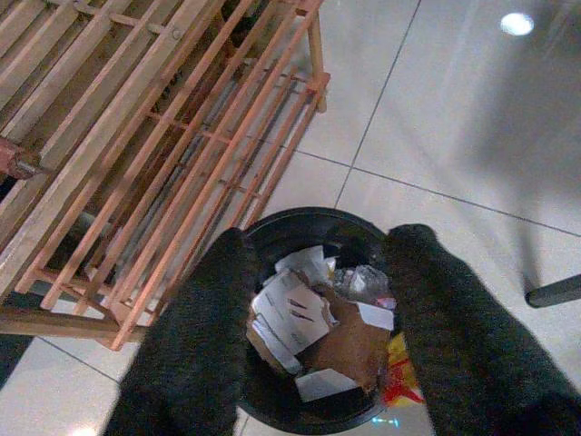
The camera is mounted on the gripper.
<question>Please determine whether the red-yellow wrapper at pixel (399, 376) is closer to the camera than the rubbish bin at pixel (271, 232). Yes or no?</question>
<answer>Yes</answer>
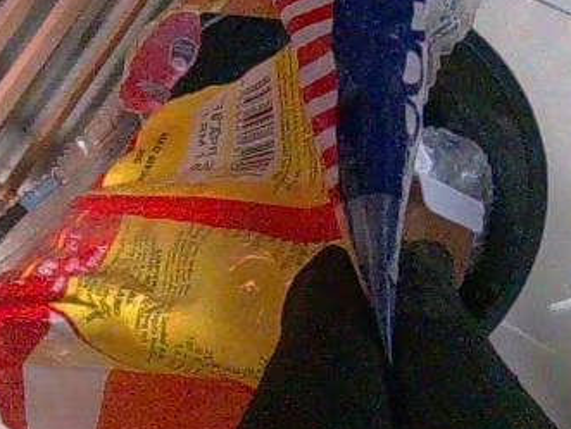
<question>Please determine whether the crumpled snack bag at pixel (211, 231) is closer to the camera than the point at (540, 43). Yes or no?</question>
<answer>Yes</answer>
